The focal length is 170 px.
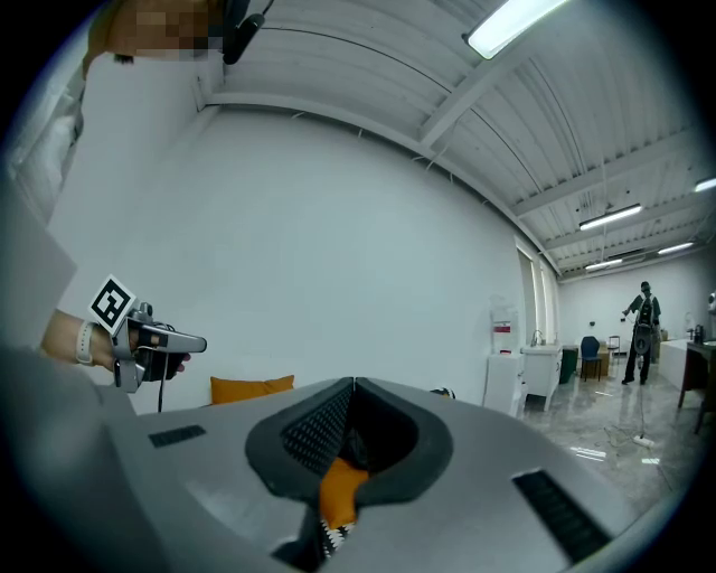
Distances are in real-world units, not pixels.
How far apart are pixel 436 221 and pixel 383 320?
3.292ft

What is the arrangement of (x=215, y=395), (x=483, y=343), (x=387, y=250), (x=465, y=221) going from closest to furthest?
(x=215, y=395)
(x=387, y=250)
(x=483, y=343)
(x=465, y=221)

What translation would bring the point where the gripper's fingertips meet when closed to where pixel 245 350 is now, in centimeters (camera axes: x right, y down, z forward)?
(-51.2, 22.6, 56.6)

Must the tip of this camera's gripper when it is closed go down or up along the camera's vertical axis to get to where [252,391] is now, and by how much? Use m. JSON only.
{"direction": "down", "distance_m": 0.386}

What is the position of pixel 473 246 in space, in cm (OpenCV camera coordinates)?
(116.5, -44.0, 149.2)

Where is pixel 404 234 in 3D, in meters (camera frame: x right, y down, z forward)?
(0.330, -0.401, 1.158)

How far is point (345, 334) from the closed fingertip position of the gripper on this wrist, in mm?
806

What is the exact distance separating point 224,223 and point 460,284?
169.4cm

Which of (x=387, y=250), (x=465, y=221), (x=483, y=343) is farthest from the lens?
(x=465, y=221)

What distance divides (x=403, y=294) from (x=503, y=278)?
157.8 cm

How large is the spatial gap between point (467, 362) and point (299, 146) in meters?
2.114

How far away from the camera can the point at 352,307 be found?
930 mm

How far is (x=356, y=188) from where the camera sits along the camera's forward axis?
3.515 ft

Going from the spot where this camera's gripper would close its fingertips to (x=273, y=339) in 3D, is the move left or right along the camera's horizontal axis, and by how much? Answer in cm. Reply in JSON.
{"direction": "left", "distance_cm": 39.6}

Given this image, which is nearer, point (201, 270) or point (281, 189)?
point (201, 270)

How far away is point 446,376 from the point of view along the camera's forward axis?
3.638 feet

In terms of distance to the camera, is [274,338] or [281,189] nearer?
[274,338]

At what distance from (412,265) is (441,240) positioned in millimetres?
440

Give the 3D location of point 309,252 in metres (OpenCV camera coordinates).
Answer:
(-0.264, -0.205, 0.882)

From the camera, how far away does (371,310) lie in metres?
0.971

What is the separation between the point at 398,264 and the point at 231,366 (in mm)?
1098

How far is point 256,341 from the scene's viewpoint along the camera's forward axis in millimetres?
705

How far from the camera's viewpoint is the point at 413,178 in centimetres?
132.5

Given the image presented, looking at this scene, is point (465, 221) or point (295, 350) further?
point (465, 221)

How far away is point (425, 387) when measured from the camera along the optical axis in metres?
1.026

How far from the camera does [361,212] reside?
1.056 metres

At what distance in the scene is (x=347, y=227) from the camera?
0.997 metres
